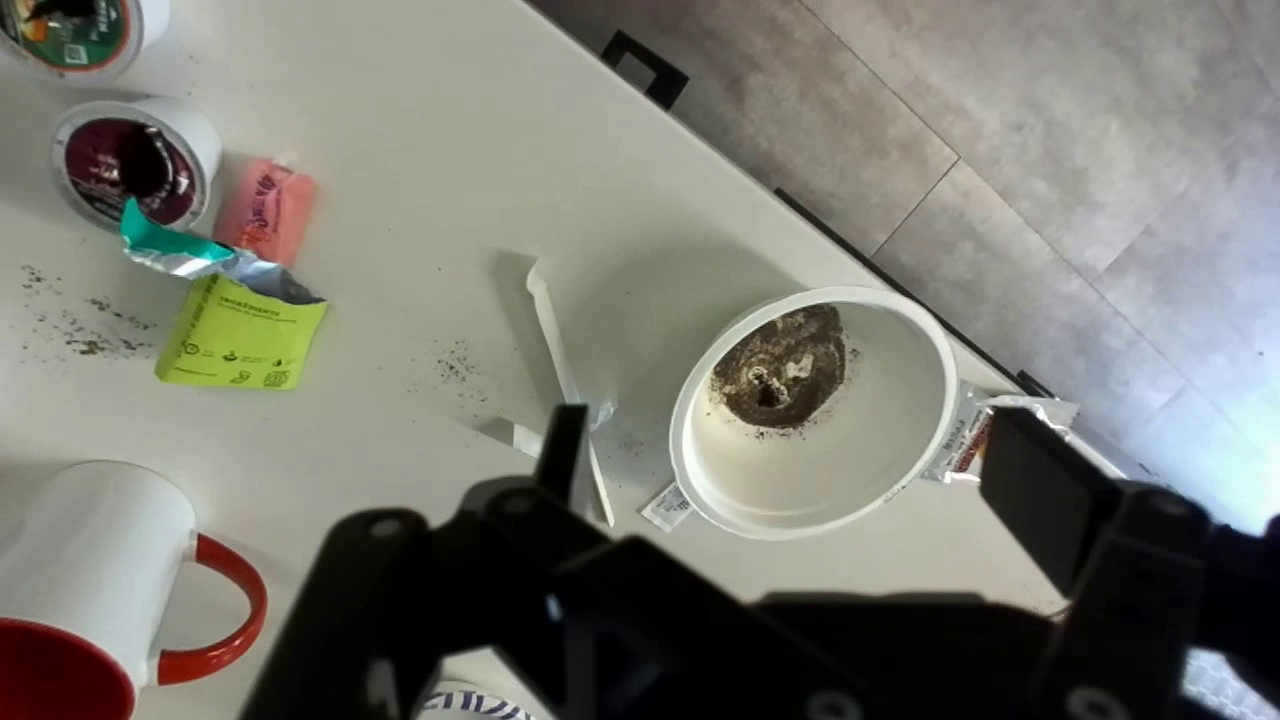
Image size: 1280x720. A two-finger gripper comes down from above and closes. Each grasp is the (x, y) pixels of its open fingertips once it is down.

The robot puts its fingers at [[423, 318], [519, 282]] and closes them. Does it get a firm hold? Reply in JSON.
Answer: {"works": false, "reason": "misses"}

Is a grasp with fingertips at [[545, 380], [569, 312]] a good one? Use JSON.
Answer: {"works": false, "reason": "slips"}

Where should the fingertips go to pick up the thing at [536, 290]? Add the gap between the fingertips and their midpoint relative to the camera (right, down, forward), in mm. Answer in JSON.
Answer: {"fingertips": [[519, 355], [594, 333]], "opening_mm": 41, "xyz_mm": [-46, -9, 381]}

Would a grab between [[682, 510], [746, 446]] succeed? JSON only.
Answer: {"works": true}

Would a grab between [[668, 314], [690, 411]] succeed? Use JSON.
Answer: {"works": false, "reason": "finger_hits_object"}

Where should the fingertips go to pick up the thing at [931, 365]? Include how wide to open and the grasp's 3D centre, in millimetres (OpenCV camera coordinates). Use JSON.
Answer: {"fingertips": [[834, 331], [912, 255]], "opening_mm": 54, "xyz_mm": [117, -35, 377]}

